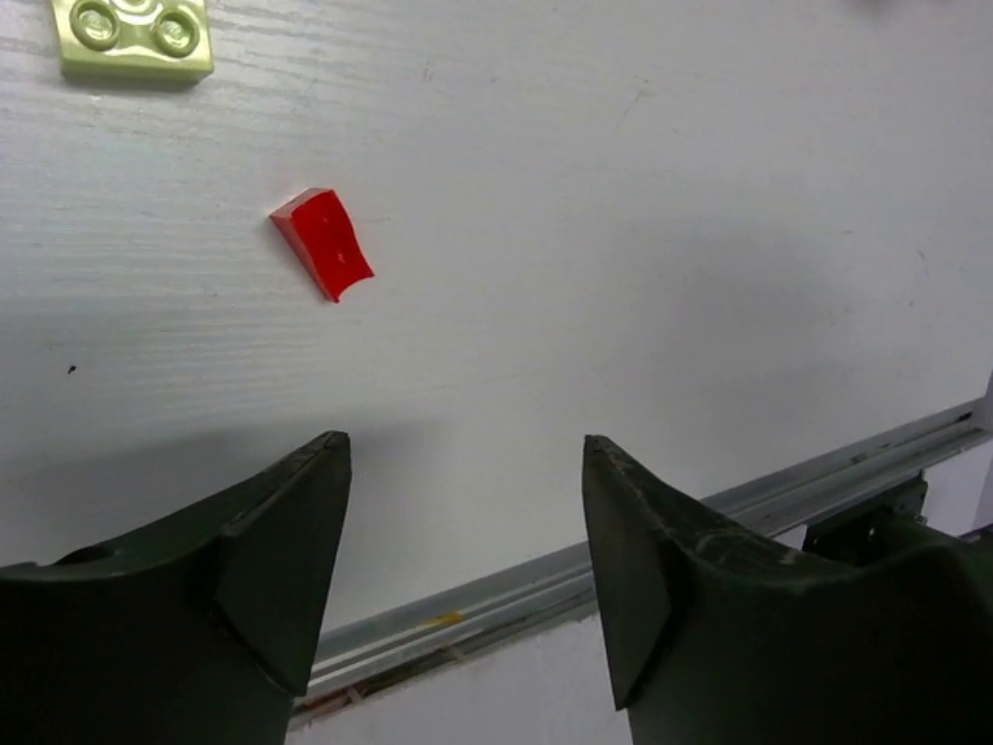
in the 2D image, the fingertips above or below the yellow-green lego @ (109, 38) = below
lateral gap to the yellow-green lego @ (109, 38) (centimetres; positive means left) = 7.8
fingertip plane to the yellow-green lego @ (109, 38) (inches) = 2.3
